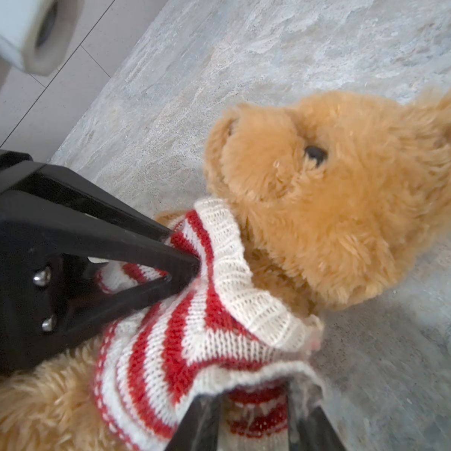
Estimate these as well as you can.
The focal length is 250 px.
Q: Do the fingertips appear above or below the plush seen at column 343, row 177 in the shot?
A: below
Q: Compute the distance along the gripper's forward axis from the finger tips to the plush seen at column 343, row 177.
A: 42 millimetres
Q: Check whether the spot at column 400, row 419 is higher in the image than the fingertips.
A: nope
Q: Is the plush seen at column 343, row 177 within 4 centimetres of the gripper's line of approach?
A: nope
